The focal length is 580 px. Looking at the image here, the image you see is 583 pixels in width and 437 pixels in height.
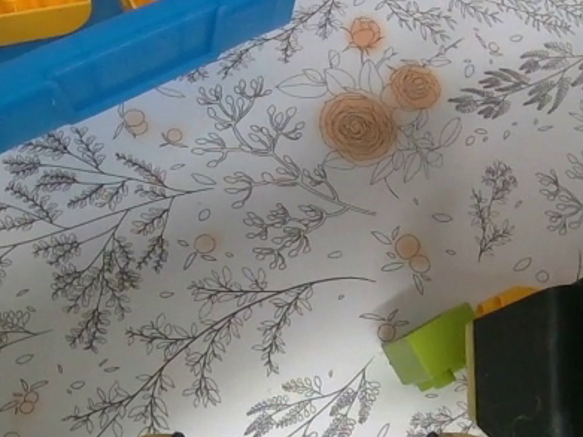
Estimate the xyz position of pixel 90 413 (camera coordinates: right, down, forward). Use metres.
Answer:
(-0.080, 0.077, 0.226)

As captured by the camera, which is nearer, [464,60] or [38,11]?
[38,11]

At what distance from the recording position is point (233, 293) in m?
0.25

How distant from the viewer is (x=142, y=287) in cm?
24.7

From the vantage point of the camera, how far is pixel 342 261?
0.870 feet

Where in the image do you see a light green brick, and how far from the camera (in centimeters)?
[433, 345], 23.0 centimeters

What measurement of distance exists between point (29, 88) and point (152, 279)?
3.51 inches

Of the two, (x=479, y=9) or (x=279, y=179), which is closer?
(x=279, y=179)

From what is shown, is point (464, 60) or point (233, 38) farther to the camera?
point (464, 60)

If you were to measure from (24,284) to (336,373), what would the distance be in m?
0.14

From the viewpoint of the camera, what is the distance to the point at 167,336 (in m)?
0.24

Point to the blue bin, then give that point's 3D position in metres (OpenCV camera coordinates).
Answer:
[114, 55], at (-0.068, -0.062, 0.226)

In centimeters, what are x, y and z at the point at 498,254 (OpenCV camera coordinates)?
(10.0, 1.7, 27.9)

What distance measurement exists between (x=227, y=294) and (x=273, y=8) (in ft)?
0.41

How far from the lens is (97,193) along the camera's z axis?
10.16 inches

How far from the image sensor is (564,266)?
0.28 m

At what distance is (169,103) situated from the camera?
27.9 cm

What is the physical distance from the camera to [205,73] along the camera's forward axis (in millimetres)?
288

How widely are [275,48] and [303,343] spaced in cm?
15.0
